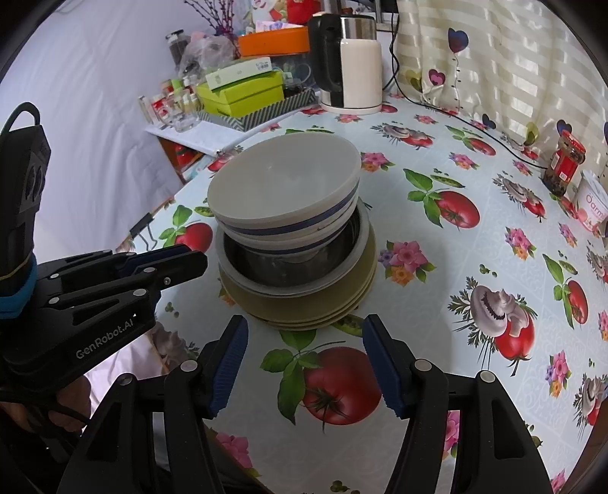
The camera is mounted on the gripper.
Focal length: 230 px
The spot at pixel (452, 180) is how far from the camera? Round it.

~0.28 metres

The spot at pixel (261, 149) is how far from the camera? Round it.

~0.18 metres

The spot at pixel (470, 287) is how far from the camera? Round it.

~0.19 metres

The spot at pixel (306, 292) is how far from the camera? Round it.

~0.16 metres

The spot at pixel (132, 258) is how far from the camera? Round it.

~0.13 metres

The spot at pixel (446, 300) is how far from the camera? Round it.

~0.19 metres

